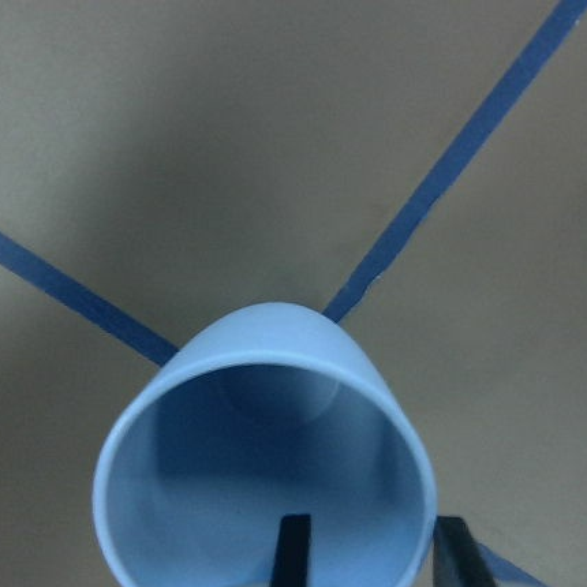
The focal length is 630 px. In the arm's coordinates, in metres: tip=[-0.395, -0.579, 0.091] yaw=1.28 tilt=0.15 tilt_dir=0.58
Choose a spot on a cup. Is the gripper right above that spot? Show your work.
Cup: pixel (270, 419)
Spot straight below the gripper: (340, 463)
Gap right in the image: about -0.022 m
Gap up in the image: about 0.004 m
Image right, in the arm's axes = (cos(yaw), sin(yaw)) = (cos(1.28), sin(1.28)) = (0.287, 0.958)
Image up, in the arm's axes = (-sin(yaw), cos(yaw)) = (-0.958, 0.287)
Move = gap right * image right + gap up * image up = -0.022 * (0.287, 0.958) + 0.004 * (-0.958, 0.287) = (-0.010, -0.020) m
Goal = tip + move = (-0.395, -0.579) + (-0.010, -0.020) = (-0.405, -0.599) m
Distance to move = sqrt((-0.010)^2 + (-0.020)^2) = 0.022 m
Lined up (within 0.02 m)? 0.022 >= 0.02, so no
